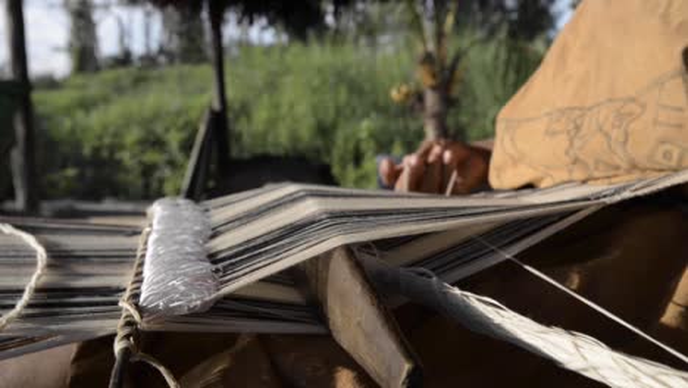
how wide the plastic-wrapped bundle is (mm)?
around 73 mm
If I'm looking through this camera, how far away is the plastic-wrapped bundle (mm)?
around 1171 mm
